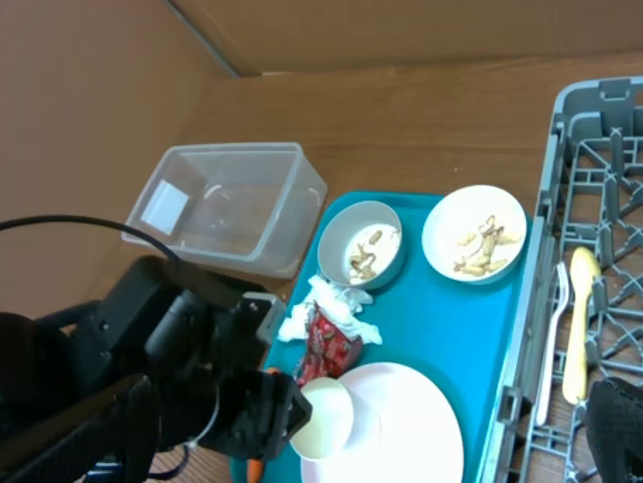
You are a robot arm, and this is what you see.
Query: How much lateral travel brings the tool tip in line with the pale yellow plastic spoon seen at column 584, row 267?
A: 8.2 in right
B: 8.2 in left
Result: A: 8.2 in right
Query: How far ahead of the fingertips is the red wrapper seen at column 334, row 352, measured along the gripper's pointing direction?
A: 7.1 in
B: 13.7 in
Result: B: 13.7 in
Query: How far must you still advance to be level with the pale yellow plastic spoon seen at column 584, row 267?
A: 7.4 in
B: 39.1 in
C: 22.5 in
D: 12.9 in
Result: D: 12.9 in
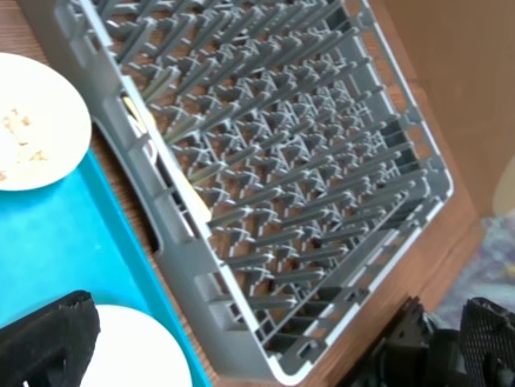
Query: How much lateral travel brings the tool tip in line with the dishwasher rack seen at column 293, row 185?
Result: 0.7 in right
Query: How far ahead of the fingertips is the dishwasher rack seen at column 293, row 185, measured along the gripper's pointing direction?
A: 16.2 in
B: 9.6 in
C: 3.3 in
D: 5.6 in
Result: A: 16.2 in
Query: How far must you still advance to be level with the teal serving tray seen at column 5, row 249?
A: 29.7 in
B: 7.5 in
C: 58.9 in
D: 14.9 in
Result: B: 7.5 in
